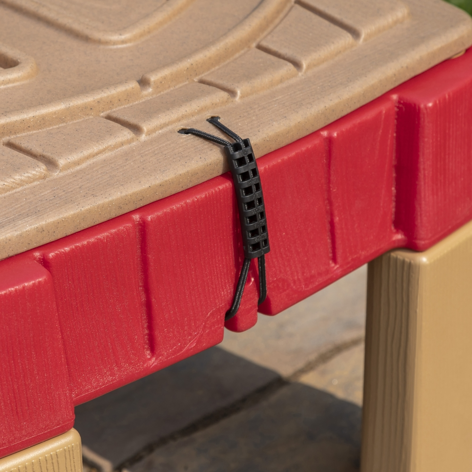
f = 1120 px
[request] Is the black bungee cord seen at (245, 206) more than 1.6 inches in width? Format: JSON
[reply] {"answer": false}
[request] depth of the black bungee cord seen at (245, 206)
Use inches. No need to be exact. Format: JSON
[reply] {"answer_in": 35}
